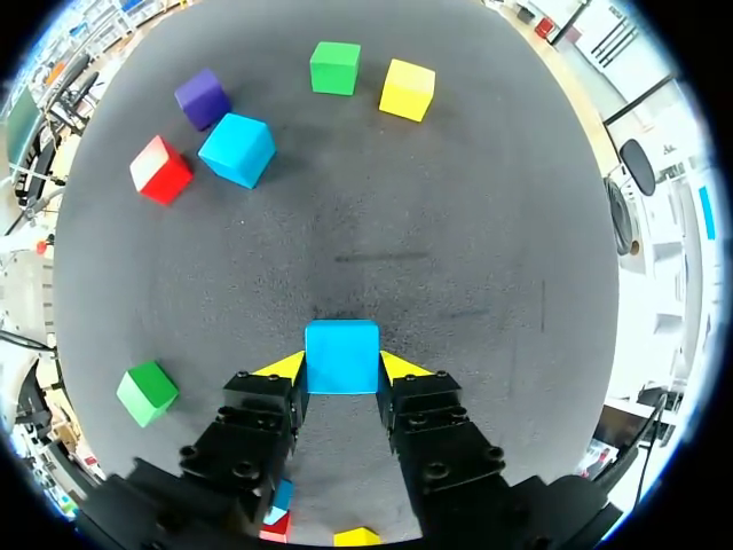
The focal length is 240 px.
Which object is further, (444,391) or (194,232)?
(194,232)

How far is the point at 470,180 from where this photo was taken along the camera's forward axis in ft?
0.463

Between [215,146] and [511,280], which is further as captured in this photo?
[511,280]

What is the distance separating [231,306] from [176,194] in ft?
0.287

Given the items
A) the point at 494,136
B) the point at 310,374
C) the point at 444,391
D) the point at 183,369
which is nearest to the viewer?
the point at 444,391

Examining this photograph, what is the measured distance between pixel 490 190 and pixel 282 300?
0.152 metres

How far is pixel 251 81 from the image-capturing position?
0.139m

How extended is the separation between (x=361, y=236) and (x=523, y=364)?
15.0 centimetres

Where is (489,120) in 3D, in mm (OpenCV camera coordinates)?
(114, -120, 148)

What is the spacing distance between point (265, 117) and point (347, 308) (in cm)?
13.9

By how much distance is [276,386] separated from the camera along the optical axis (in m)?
0.068

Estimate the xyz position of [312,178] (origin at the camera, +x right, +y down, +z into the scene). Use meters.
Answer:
(-0.023, -0.052, 0.135)

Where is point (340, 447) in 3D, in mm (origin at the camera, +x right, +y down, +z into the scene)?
(-6, 114, 121)

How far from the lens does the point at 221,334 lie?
123mm

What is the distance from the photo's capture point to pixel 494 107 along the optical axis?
151 mm

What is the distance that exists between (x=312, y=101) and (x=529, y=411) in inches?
11.52

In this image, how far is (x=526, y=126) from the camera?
0.152 m

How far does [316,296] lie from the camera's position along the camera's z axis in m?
0.129

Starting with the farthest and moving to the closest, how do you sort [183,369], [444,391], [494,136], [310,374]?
[494,136], [183,369], [310,374], [444,391]

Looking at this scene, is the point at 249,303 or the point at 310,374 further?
the point at 249,303

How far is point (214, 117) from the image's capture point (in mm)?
130

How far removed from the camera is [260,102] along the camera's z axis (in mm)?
138

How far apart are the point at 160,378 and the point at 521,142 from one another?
12.95 inches
